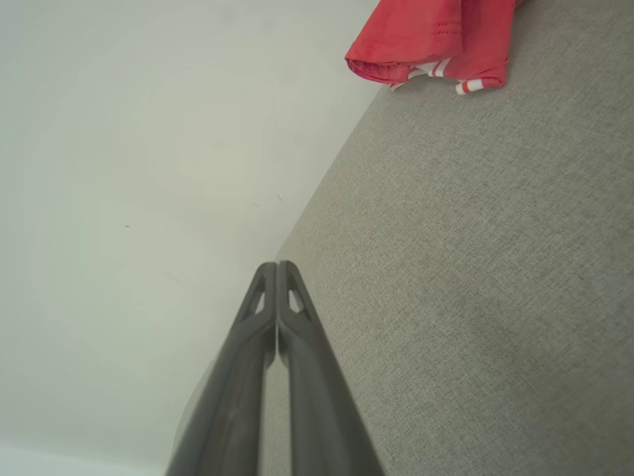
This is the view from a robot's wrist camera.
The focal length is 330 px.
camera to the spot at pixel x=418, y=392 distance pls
18.3 centimetres
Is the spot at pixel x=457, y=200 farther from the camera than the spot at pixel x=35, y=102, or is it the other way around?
The spot at pixel x=35, y=102
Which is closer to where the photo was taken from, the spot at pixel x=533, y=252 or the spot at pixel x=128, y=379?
The spot at pixel x=533, y=252
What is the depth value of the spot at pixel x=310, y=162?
60.9 centimetres
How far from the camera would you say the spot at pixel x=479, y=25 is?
23.8 centimetres
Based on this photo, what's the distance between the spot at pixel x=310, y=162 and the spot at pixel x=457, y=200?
41.8 centimetres
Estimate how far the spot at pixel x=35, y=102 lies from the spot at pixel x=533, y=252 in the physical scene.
65.2 centimetres
